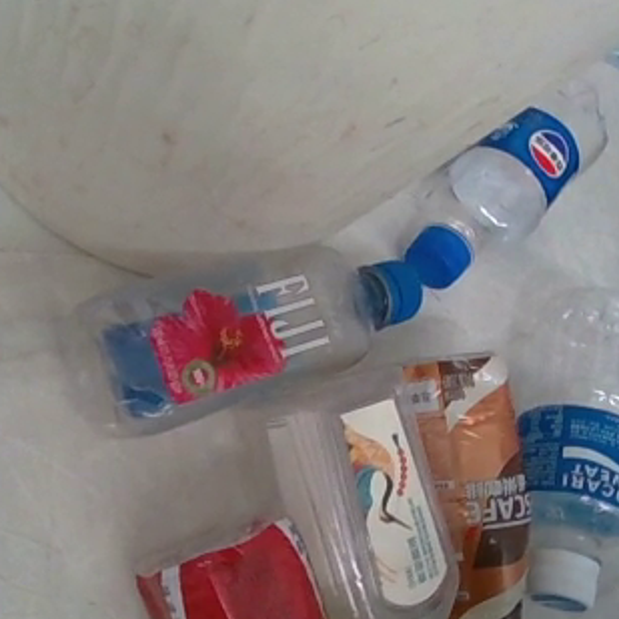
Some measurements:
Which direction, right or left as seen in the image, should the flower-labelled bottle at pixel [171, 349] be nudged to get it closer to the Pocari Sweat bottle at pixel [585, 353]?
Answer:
Right.
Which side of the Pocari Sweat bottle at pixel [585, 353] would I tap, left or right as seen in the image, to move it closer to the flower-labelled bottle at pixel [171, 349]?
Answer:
Right.
